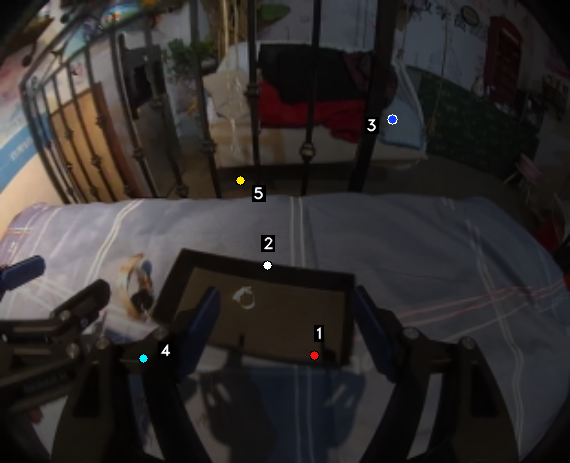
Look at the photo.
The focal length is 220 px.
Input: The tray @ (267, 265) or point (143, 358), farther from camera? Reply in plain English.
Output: Farther: the tray @ (267, 265)
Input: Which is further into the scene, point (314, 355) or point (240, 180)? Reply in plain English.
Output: It would be point (240, 180).
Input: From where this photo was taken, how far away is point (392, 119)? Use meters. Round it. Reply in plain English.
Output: 0.86 m or so.
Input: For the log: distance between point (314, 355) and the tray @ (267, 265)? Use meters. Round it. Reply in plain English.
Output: Somewhere around 0.11 m.
